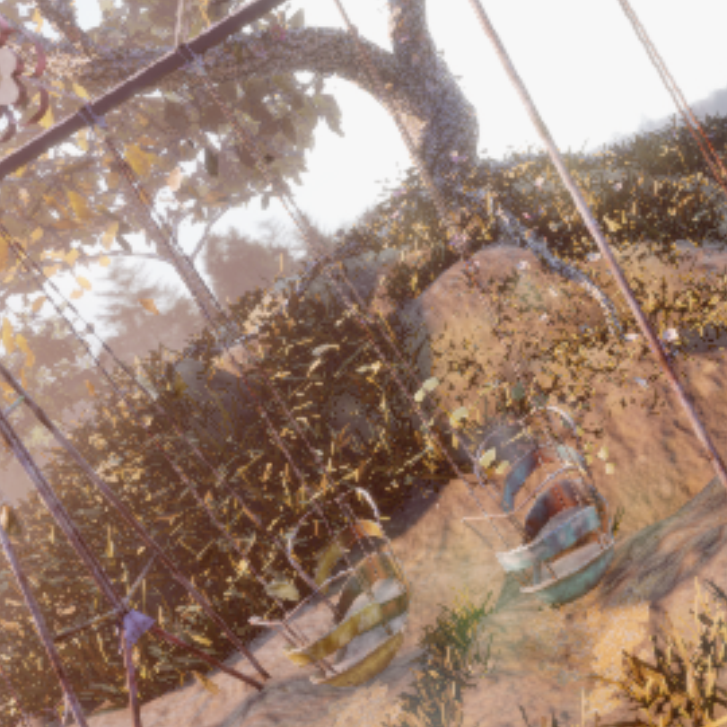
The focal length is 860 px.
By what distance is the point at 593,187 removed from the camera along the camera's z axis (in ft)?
61.5

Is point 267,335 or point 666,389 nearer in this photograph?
point 666,389

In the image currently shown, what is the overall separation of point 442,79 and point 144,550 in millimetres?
13916

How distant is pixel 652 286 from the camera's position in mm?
13530

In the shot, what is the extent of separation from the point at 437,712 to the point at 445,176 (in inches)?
638

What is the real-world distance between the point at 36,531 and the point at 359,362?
16189 mm

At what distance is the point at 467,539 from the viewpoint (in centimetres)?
1240

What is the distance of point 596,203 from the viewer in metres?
16.4

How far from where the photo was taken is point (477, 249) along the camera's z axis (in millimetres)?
17557

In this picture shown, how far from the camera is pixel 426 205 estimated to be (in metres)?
21.6

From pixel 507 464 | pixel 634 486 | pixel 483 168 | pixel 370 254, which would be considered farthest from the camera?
pixel 483 168

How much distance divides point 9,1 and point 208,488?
1424 inches

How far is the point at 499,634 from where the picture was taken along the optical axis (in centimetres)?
831

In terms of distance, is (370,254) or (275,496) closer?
(275,496)

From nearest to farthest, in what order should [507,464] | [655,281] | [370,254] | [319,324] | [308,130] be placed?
1. [507,464]
2. [655,281]
3. [319,324]
4. [370,254]
5. [308,130]

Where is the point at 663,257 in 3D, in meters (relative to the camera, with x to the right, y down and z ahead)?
(5.11, -1.81, 13.92)

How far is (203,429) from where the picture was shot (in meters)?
15.0

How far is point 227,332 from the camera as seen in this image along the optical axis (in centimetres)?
2164

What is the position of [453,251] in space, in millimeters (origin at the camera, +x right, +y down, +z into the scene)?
(1941, -2308, 17665)

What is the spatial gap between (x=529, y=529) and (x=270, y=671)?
3948 millimetres

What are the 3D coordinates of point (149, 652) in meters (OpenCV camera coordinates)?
(-2.87, 4.05, 12.86)

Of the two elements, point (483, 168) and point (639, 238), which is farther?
point (483, 168)

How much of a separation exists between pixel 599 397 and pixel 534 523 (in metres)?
3.29
